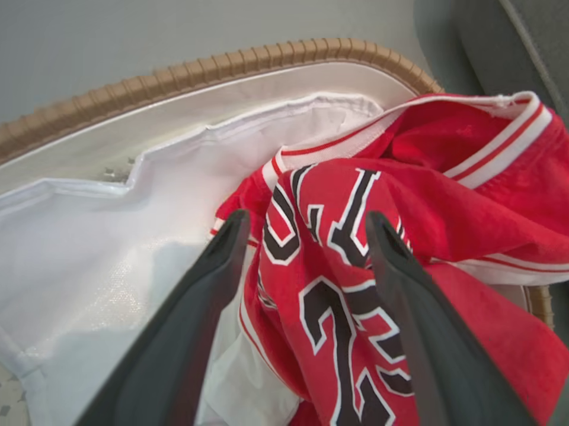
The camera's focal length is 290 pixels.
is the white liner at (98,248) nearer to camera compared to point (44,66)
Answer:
yes
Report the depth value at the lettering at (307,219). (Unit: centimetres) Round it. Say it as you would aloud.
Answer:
thirteen centimetres
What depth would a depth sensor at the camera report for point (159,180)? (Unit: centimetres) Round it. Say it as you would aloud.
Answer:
seventeen centimetres
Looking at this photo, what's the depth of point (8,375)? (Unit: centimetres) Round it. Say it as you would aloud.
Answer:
fifteen centimetres
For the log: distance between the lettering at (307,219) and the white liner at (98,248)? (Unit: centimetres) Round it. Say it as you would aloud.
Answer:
twelve centimetres
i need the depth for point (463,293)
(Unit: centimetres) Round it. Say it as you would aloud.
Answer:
fifteen centimetres
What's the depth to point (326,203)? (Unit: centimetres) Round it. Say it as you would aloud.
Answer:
thirteen centimetres
